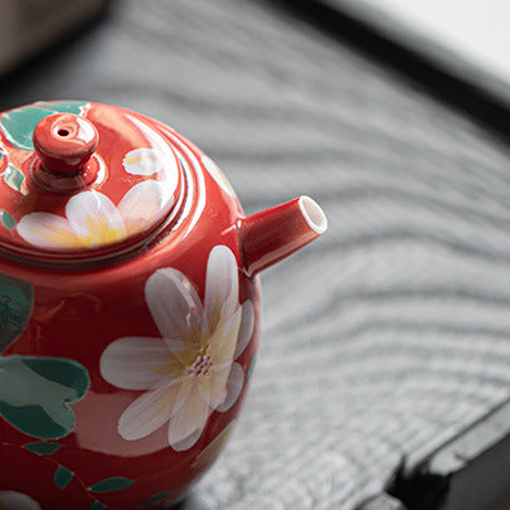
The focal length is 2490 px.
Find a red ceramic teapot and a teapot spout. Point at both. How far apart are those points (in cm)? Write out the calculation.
Red ceramic teapot: at (52, 307), depth ≈ 52.0 cm
Teapot spout: at (278, 233), depth ≈ 53.5 cm
Gap across the image ≈ 5.1 cm
Depth gap = 53.5 - 52.0 = 1.5 cm
Distance = √(gap across the image² + depth gap²) = √(5.1² + 1.5²) = 5.3 cm
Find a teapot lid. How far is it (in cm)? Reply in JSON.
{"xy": [64, 181], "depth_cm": 52.4}
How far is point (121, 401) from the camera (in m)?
0.53
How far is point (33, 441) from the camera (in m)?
0.54
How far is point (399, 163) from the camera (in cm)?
68.1
